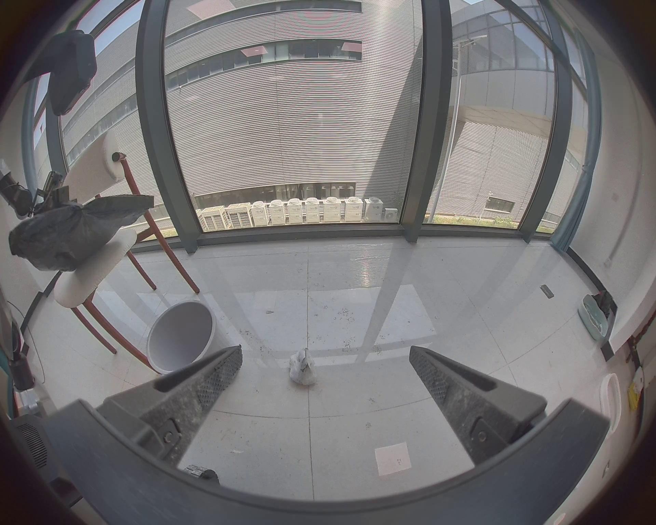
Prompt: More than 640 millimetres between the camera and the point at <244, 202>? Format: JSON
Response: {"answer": true}

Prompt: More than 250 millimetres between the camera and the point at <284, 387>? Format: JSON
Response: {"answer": true}

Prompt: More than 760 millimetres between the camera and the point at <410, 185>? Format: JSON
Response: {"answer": true}

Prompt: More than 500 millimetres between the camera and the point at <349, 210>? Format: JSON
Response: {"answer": true}

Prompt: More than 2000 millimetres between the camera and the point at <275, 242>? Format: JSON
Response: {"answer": false}

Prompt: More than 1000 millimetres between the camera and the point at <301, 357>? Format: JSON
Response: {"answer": false}

